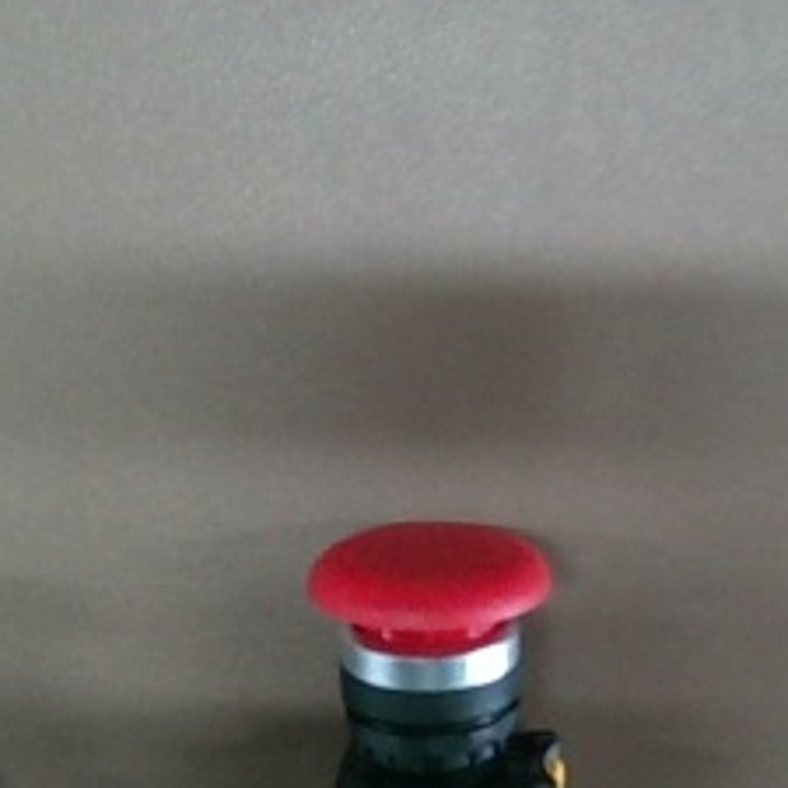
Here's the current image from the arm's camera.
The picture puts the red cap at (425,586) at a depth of 8 inches.
